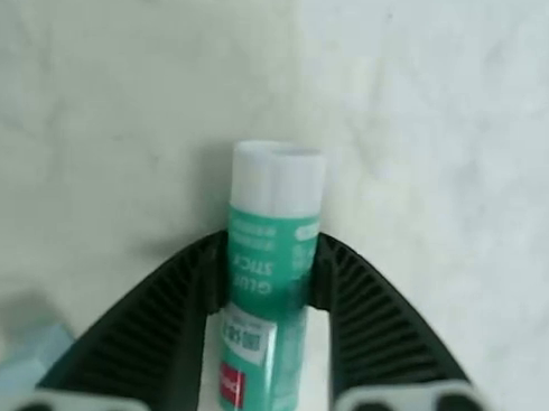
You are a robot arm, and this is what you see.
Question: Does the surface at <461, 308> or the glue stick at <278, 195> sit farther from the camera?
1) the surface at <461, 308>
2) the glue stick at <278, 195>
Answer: 1

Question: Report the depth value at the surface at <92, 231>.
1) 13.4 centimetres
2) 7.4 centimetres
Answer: 1

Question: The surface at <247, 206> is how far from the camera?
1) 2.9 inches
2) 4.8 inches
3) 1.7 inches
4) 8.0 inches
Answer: 2

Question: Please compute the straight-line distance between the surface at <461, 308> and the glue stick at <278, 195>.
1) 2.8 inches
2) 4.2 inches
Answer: 1

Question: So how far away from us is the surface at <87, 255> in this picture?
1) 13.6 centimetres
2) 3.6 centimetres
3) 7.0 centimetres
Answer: 1

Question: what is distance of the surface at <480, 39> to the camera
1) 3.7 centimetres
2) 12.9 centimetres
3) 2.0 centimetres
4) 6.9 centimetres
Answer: 2

